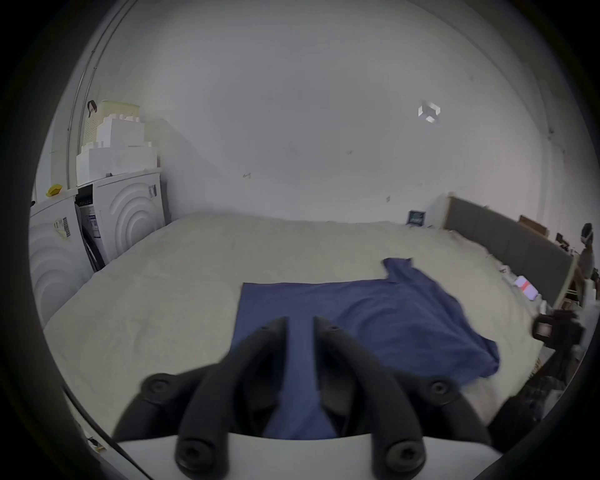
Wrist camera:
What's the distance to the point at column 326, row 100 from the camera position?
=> I'd estimate 89.1 centimetres.
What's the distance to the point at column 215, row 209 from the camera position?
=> I'd estimate 111.7 centimetres.
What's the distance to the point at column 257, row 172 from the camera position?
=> I'd estimate 104.9 centimetres.
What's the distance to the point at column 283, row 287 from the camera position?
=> I'd estimate 46.6 centimetres.
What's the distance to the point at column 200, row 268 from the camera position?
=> I'd estimate 50.4 centimetres.
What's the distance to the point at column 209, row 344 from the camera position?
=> I'd estimate 28.1 centimetres.
